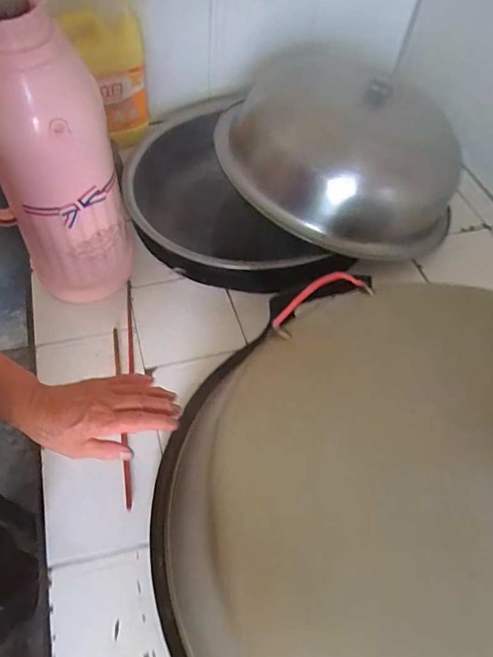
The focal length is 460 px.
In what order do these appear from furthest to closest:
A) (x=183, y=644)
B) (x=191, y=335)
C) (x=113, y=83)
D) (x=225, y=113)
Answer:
(x=225, y=113), (x=113, y=83), (x=191, y=335), (x=183, y=644)

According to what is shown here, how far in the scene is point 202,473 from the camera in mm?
527

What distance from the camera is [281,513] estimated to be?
50.0cm

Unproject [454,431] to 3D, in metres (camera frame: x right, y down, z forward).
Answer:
(0.185, 0.098, 0.463)

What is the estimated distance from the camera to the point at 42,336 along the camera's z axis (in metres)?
0.65

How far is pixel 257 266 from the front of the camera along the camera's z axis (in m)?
0.69

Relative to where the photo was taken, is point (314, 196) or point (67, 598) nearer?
point (67, 598)

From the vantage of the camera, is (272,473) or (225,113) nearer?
(272,473)

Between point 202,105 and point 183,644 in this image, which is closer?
point 183,644

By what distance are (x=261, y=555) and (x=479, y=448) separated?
235mm

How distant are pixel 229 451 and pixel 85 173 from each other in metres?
0.36

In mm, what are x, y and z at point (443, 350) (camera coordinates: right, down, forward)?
(186, 24, 492)

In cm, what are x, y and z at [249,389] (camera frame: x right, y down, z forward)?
(-0.2, 7.0, 52.5)

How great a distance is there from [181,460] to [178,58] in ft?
3.01

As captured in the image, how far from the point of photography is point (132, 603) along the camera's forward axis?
0.47m

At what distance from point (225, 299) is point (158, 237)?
14.1 centimetres

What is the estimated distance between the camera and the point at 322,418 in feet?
1.65

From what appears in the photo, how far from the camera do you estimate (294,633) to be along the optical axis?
1.473 ft

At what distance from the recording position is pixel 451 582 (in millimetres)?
408

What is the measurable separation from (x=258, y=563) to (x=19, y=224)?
1.685 feet

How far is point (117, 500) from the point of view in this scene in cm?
52.3

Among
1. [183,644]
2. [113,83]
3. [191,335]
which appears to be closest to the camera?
[183,644]

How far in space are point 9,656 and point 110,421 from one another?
0.94 m
